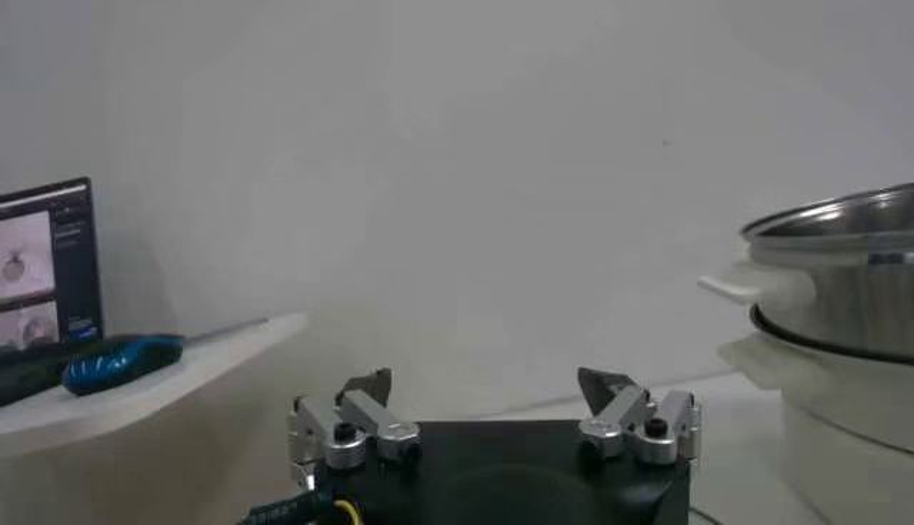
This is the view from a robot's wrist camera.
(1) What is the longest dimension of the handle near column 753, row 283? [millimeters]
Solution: 77 mm
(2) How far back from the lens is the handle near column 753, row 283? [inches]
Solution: 12.4 in
